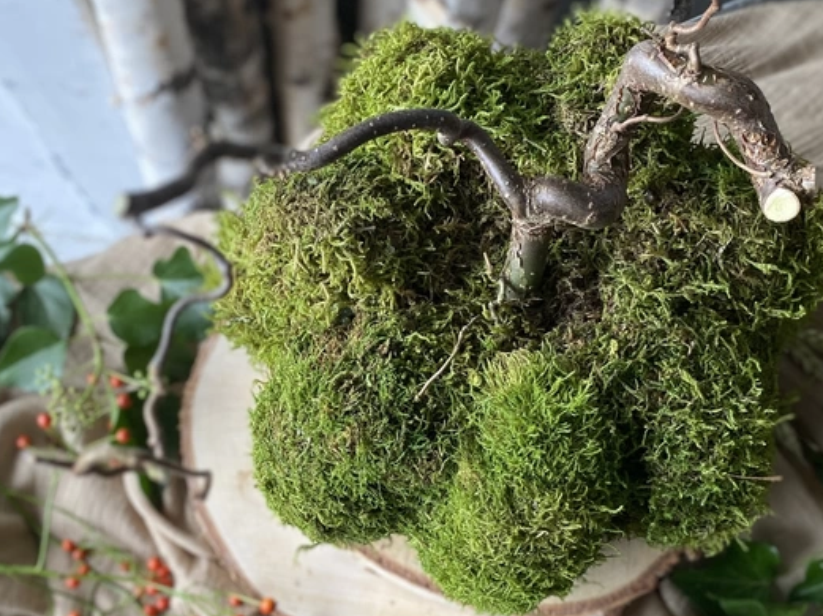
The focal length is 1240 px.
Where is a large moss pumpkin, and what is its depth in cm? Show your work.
Location: (531, 368)
Endpoints: (237, 274), (777, 387)
Size in pixels = √((777 - 237)² + (387 - 274)²) = 552 px
Real size ≈ 20.7 cm
Depth = focal length × real size / size in pixels = 1240 × 20.7 / 552 = 46.5 cm
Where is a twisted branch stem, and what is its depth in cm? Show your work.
Location: (610, 136)
Endpoints: (124, 212), (755, 86)
Size in pixels = √((755 - 124)² + (212 - 86)²) = 643 px
Real size ≈ 21.3 cm
Depth = focal length × real size / size in pixels = 1240 × 21.3 / 643 = 41.1 cm
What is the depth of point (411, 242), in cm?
46.6
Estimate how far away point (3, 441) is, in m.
0.680
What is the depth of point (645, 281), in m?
0.452
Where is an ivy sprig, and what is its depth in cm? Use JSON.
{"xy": [7, 300], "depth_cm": 69.7}
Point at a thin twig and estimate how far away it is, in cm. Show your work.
Location: (169, 335)
Endpoints: (154, 458), (198, 237)
Size in pixels = √((198 - 154)² + (458 - 237)²) = 225 px
Real size ≈ 10.9 cm
Depth = focal length × real size / size in pixels = 1240 × 10.9 / 225 = 60.1 cm
